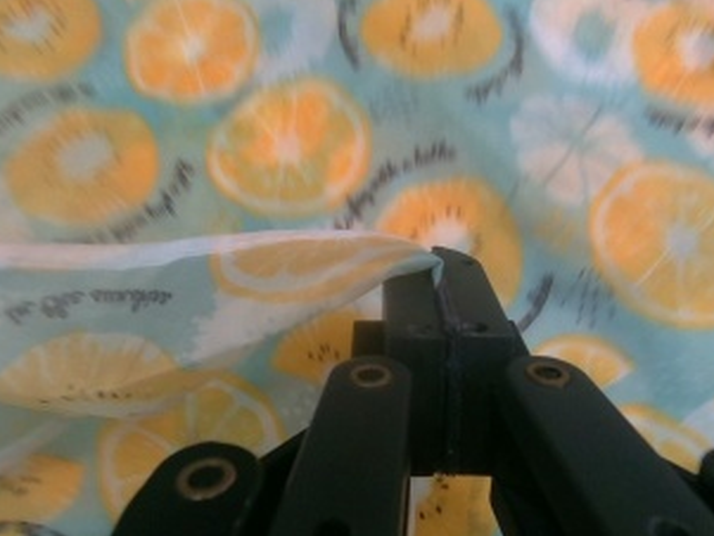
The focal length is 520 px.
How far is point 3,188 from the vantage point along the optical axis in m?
0.166

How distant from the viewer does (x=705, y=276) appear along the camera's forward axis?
15.2cm

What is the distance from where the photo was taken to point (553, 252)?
15.4 centimetres

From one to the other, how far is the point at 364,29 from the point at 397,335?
13.7cm

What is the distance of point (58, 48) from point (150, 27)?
32mm

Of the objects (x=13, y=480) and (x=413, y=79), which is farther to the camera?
(x=413, y=79)

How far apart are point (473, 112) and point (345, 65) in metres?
0.047

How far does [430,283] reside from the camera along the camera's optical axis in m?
0.108

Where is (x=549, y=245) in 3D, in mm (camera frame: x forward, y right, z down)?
(154, 59, -7)

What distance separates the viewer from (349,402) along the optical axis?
0.067 metres

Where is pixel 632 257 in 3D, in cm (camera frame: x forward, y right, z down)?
(15.3, 8.4, -0.3)

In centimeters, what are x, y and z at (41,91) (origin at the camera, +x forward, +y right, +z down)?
(17.8, -10.7, -6.0)

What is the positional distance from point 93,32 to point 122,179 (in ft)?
0.207

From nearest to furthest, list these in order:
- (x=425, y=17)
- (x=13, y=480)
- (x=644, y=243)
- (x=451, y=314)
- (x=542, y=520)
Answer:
(x=542, y=520), (x=451, y=314), (x=13, y=480), (x=644, y=243), (x=425, y=17)

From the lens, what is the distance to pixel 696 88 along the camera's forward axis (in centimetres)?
16.4

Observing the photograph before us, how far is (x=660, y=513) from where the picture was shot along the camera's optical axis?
0.153 ft

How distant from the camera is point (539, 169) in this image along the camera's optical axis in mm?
160

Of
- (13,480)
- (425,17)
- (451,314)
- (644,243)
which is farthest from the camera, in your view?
(425,17)

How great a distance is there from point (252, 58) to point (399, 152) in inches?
2.51

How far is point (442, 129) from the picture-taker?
0.166m

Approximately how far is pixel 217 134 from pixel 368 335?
108 mm

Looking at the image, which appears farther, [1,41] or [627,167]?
[1,41]
